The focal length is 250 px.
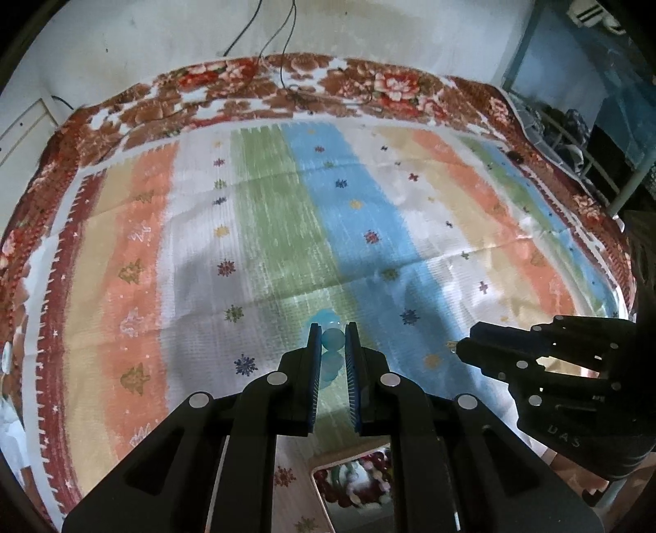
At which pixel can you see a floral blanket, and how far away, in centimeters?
(254,78), 59.4 centimeters

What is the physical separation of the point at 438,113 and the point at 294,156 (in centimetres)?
62.7

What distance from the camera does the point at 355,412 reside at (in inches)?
2.89

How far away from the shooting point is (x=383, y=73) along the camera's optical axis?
667mm

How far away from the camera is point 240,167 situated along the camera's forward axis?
38.5cm

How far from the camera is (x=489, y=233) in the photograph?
1.285 ft

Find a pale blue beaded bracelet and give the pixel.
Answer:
[330, 340]

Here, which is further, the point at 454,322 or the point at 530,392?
the point at 454,322

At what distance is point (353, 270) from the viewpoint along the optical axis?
0.307 metres

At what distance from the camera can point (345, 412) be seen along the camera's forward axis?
22.0 centimetres

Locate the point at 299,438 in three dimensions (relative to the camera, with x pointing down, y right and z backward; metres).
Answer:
(0.158, -0.031, -0.198)

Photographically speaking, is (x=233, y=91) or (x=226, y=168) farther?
(x=233, y=91)

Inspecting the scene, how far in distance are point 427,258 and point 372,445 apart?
0.247 meters

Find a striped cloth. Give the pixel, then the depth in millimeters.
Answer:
(286, 213), 340 millimeters

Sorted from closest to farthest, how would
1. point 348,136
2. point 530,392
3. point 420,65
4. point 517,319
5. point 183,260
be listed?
1. point 530,392
2. point 183,260
3. point 517,319
4. point 348,136
5. point 420,65

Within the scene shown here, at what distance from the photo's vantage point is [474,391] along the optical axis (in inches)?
9.23

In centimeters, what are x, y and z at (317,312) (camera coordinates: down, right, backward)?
(4.5, -1.6, -27.1)

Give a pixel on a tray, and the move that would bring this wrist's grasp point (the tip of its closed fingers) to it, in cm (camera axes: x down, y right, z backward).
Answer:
(317, 471), offset (14.9, -1.3, -4.6)

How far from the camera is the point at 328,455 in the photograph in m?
0.193

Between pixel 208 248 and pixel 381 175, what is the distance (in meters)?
0.311

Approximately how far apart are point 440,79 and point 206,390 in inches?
45.38
